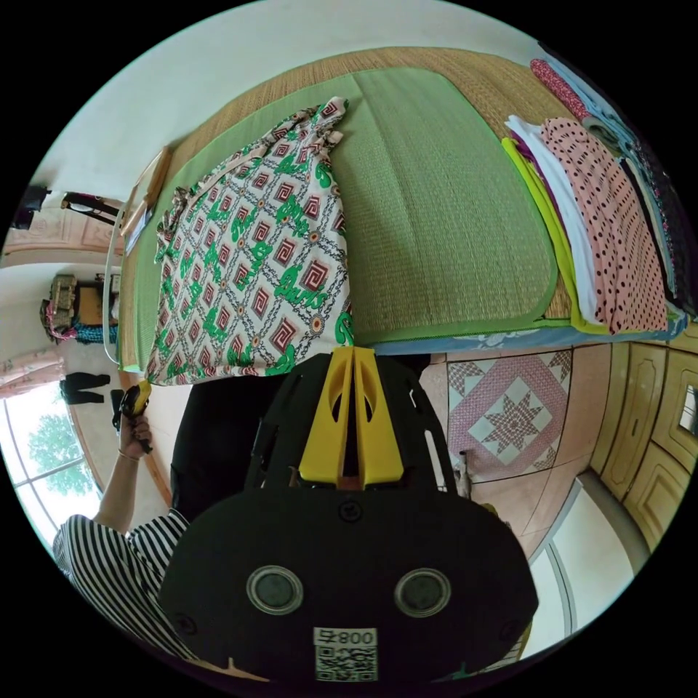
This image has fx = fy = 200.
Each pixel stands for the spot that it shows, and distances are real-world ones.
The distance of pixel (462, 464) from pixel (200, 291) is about 1.211 m.
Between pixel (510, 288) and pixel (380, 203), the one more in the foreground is pixel (510, 288).
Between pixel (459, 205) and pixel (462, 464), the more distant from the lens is pixel (462, 464).
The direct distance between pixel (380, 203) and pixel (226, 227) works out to 0.337 m.
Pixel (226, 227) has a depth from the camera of 0.349 m.
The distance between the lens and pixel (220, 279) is 0.360 m.
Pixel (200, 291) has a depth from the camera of 0.387 m.
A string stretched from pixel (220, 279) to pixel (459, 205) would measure 0.458 m.
